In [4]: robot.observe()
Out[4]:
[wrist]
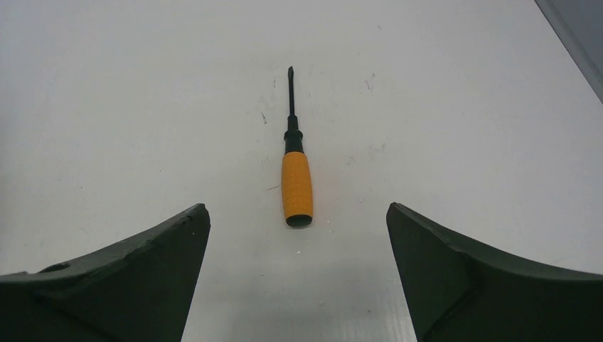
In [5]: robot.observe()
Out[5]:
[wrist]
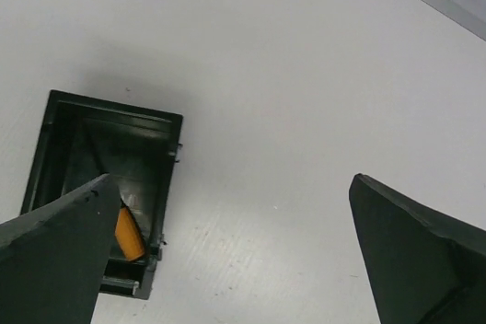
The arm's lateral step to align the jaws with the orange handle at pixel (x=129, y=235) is 10.9 centimetres left.
